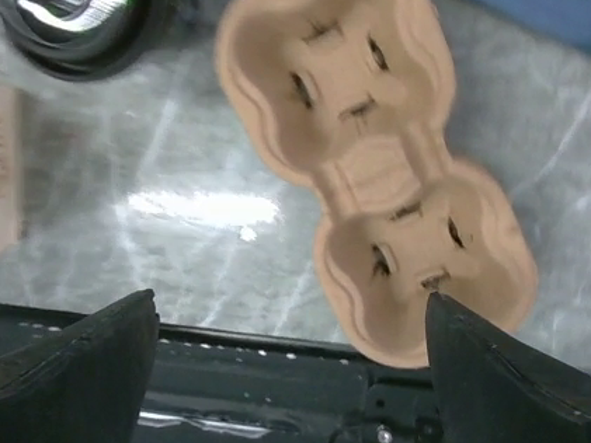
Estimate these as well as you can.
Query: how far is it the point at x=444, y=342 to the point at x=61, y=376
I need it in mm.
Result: 80 mm
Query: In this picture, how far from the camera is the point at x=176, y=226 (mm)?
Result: About 377 mm from the camera.
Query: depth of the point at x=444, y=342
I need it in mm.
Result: Roughly 125 mm.
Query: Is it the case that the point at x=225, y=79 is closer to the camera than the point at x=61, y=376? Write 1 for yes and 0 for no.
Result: 0
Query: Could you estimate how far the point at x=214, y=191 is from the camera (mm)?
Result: I'd say 367 mm.
